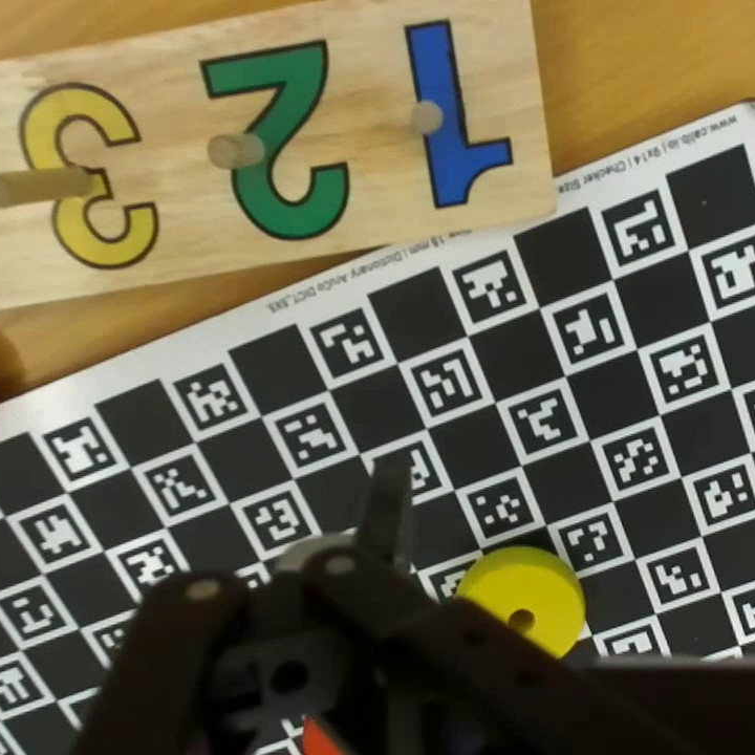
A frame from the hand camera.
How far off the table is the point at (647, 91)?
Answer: It's 0 mm up.
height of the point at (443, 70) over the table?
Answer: Its height is 16 mm.
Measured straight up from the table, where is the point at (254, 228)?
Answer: Its height is 17 mm.
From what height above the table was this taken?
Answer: The camera is at 198 mm.
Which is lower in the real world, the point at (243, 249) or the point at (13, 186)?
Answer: It's the point at (243, 249).
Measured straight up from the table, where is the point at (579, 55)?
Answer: It's 0 mm up.
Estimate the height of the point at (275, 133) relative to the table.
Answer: Its height is 16 mm.
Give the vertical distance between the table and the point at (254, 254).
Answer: Its height is 17 mm.
